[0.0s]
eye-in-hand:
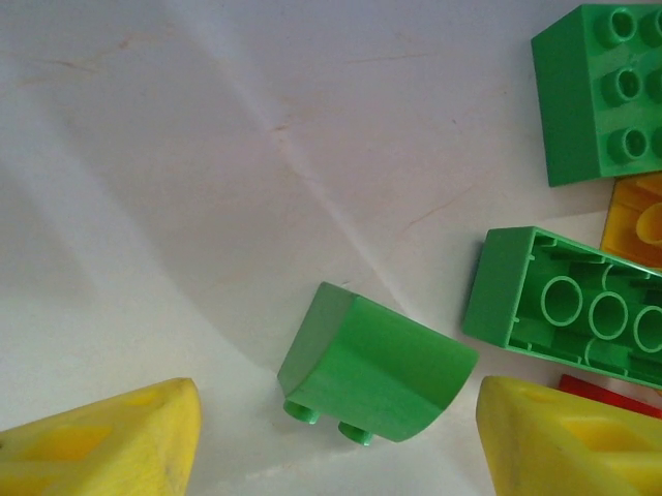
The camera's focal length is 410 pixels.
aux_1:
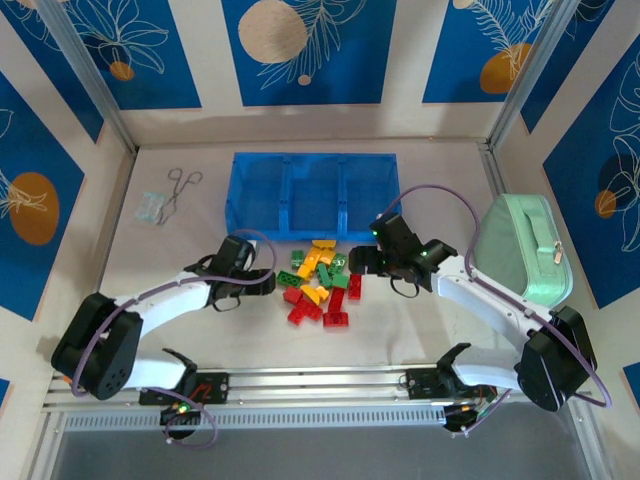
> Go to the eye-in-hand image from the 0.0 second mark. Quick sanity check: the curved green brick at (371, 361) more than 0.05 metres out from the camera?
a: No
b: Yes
b
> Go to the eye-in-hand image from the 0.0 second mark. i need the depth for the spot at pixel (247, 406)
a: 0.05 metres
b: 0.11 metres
b
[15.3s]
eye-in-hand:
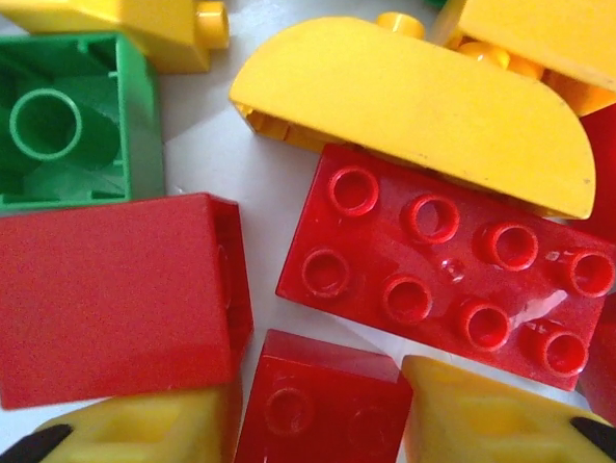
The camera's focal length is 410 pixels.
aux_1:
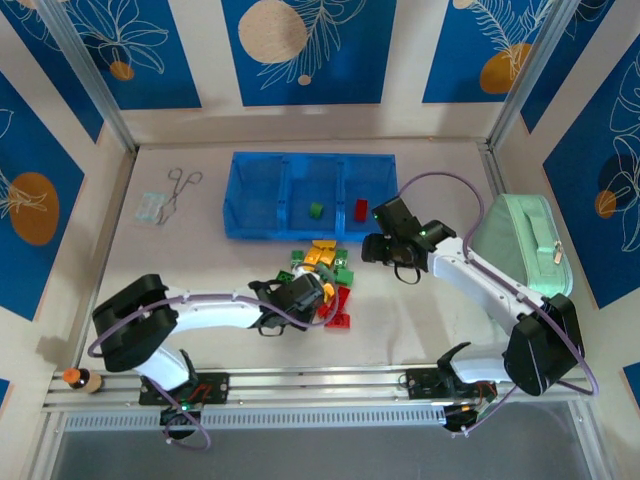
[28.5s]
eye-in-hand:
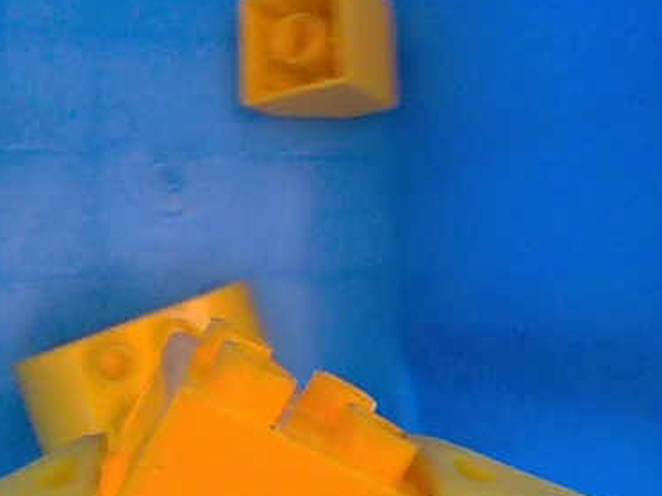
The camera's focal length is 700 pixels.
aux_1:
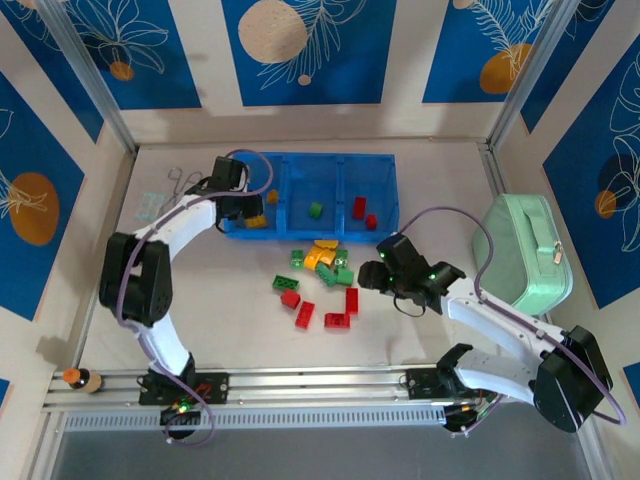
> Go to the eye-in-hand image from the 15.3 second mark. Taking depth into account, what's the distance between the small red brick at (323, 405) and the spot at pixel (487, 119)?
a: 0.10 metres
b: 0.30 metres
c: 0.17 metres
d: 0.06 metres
d
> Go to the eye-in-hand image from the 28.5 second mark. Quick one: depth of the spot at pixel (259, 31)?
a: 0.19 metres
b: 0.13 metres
a
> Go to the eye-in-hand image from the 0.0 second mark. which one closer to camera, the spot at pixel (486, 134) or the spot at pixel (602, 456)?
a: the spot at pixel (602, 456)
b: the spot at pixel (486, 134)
a
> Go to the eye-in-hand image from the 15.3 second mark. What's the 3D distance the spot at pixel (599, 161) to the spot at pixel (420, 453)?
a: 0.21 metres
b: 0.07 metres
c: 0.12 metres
b
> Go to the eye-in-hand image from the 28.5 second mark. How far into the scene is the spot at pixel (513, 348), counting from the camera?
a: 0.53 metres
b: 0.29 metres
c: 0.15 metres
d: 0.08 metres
c
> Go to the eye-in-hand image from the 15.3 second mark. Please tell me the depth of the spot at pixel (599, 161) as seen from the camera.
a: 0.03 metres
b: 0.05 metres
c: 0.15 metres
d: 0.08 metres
d
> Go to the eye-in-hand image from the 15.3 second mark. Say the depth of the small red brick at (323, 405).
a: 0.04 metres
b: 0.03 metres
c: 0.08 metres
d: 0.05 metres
c
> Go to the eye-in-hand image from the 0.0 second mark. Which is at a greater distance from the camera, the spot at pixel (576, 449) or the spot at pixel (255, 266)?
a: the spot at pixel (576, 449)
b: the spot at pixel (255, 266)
b
